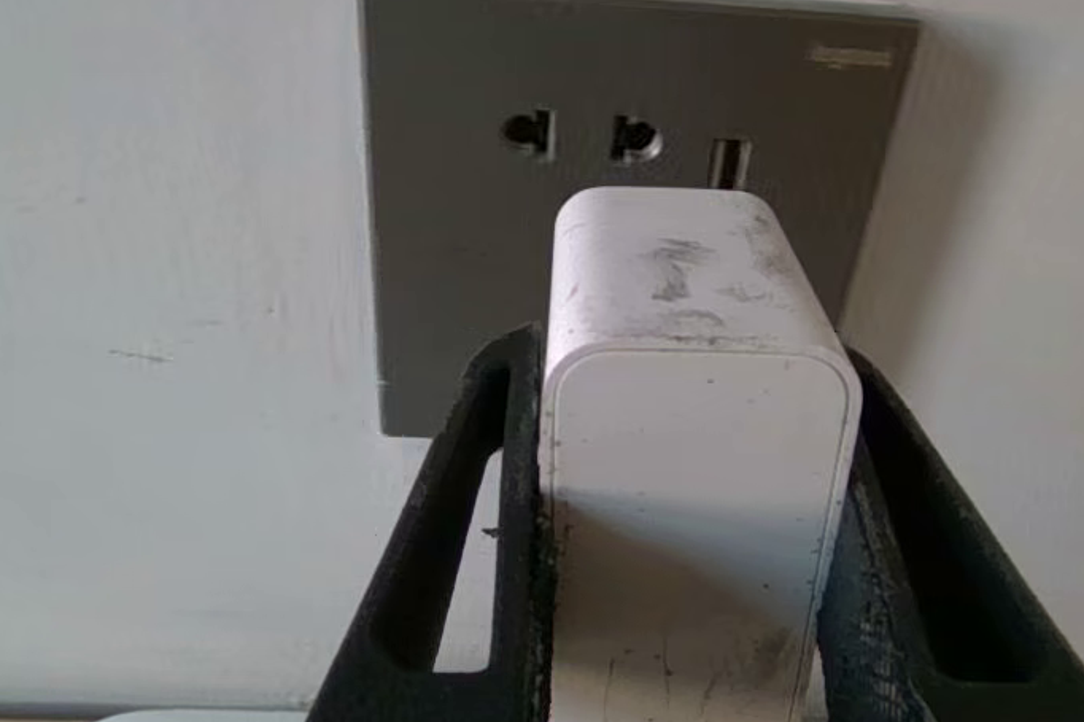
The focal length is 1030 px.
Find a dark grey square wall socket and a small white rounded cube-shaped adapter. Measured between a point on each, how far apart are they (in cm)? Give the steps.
Dark grey square wall socket: pixel (555, 91), depth ≈ 16.6 cm
Small white rounded cube-shaped adapter: pixel (703, 393), depth ≈ 9.2 cm
Difference in the image plane ≈ 5.2 cm
Depth difference = 16.6 - 9.2 = 7.4 cm
Distance = sqrt(difference in the image plane^2 + depth difference^2) = sqrt(5.2^2 + 7.4^2) = 9.0 cm
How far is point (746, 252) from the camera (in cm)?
10.8
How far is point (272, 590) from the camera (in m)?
0.245
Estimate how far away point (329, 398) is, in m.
0.212
